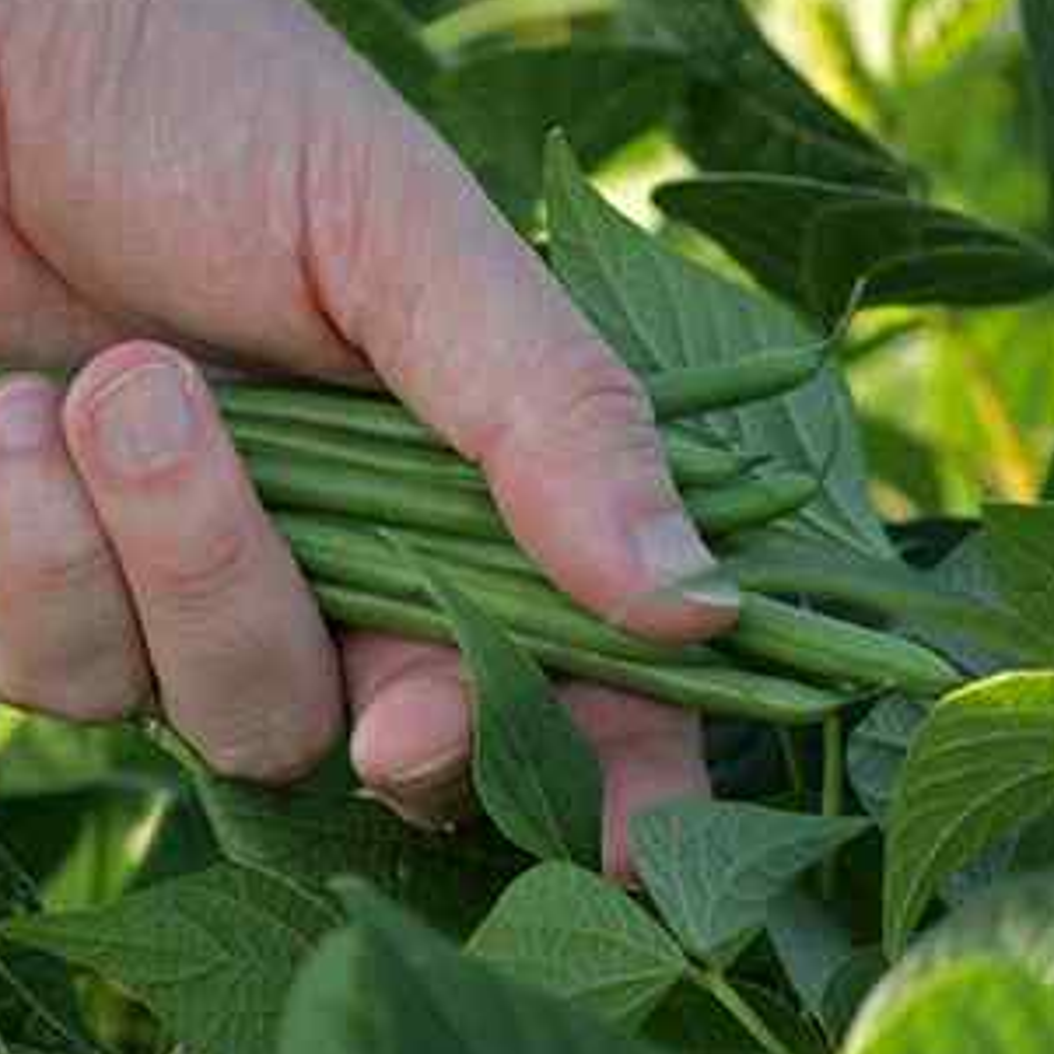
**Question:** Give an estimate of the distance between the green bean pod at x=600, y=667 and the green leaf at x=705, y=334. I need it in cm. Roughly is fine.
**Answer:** 5 centimetres.

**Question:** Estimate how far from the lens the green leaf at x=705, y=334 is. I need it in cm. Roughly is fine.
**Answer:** 67 centimetres.

